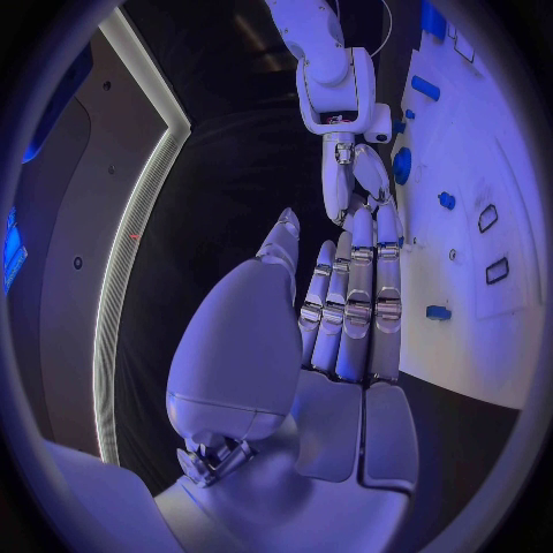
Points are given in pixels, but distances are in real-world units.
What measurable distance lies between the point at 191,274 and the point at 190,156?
871 mm

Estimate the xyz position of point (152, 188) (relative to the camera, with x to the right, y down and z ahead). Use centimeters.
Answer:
(-109.0, -61.0, 100.1)

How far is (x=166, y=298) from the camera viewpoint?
0.77 metres

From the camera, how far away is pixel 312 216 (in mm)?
625

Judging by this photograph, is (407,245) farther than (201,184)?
No

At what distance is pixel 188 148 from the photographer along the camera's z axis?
1.07 metres

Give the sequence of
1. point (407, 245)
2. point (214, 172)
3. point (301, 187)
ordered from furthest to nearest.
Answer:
point (214, 172), point (301, 187), point (407, 245)

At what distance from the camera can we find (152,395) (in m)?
0.66

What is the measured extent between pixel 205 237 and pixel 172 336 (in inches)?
18.48

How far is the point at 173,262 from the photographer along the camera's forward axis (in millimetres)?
806

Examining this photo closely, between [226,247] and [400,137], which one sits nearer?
[400,137]

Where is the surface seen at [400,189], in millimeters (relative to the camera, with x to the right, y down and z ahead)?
(245, -143, 244)

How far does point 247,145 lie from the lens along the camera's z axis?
0.83m

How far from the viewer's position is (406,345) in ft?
0.60

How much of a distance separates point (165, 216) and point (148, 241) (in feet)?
0.75

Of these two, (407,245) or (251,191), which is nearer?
(407,245)

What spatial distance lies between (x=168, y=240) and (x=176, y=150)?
0.82 metres

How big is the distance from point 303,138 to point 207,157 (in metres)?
0.68

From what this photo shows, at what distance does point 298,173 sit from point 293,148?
159 millimetres

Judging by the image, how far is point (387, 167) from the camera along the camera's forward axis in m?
0.30

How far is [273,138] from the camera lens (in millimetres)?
776

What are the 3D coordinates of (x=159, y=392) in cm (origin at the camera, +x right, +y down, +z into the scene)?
(-70.4, 54.1, 66.1)

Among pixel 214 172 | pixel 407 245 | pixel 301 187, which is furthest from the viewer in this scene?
pixel 214 172
